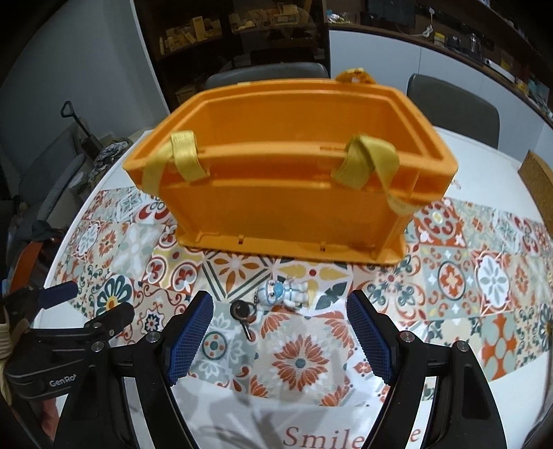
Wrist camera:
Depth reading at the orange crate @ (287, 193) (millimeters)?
165 millimetres
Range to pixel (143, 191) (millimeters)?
175 millimetres
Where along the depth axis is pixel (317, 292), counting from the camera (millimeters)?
222 millimetres
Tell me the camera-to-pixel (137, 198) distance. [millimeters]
360 millimetres
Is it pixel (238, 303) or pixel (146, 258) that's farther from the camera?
pixel (146, 258)
